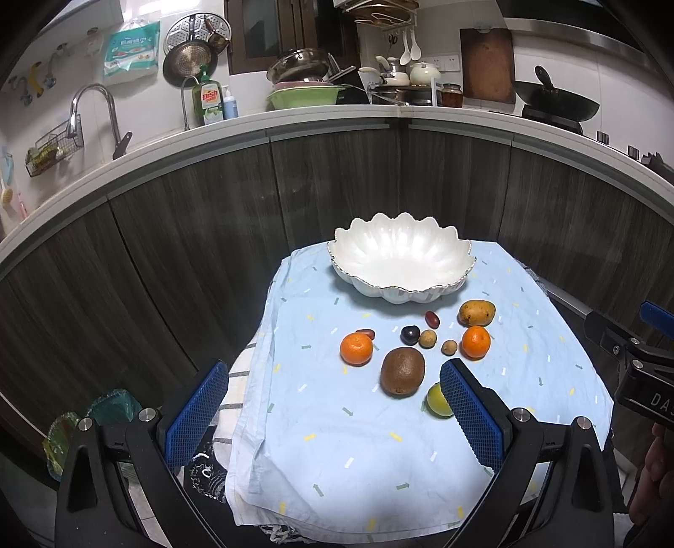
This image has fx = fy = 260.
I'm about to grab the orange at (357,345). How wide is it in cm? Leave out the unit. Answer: 4.5
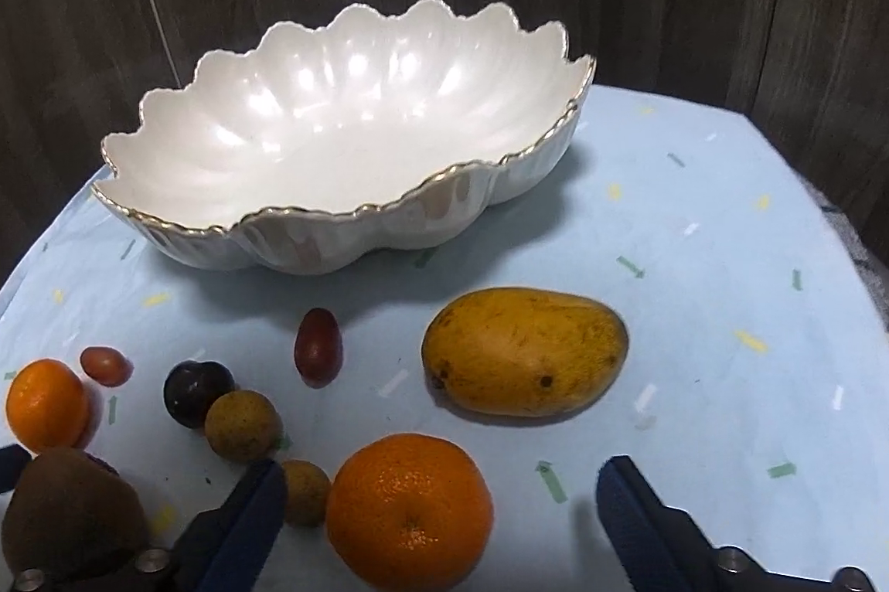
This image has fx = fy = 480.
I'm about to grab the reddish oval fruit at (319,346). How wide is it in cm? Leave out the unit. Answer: 1.9
